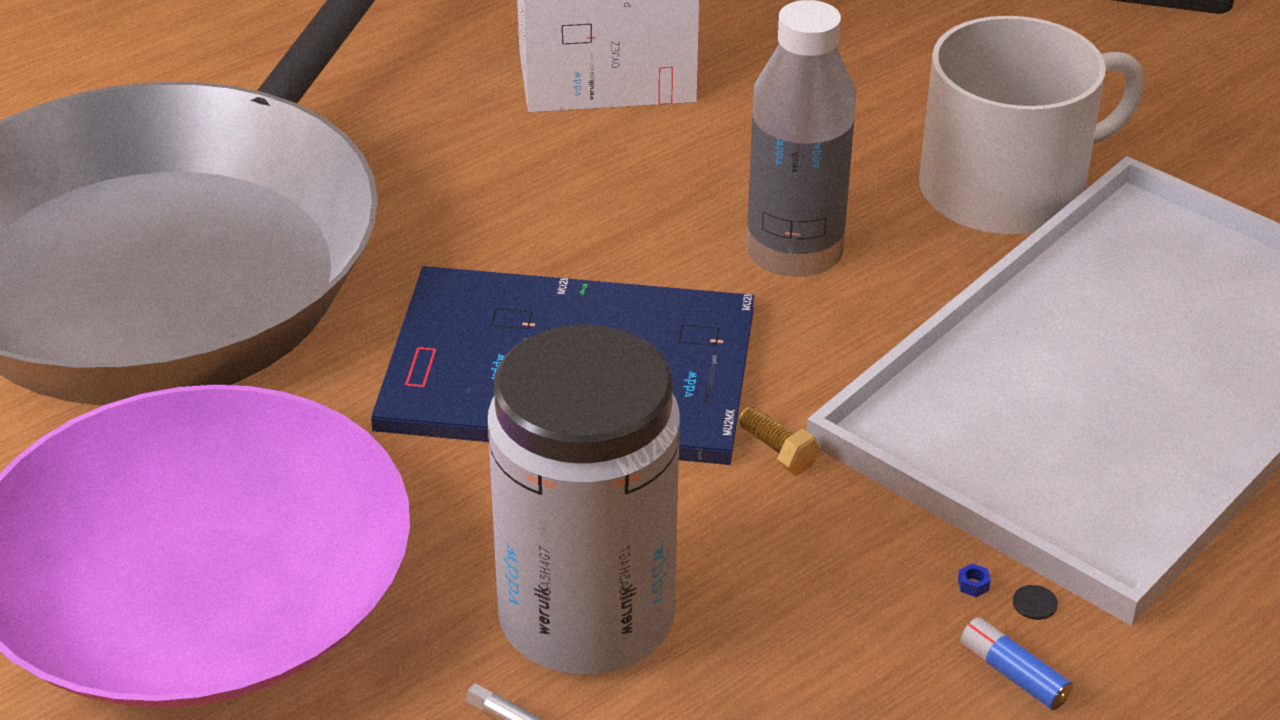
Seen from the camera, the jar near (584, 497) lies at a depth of 850 millimeters.
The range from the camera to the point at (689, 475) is 1019 millimeters.
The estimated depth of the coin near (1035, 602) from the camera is 955 millimeters.
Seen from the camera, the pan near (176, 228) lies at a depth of 1155 millimeters.
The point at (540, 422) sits 841 millimeters from the camera.
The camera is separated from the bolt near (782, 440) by 1018 millimeters.
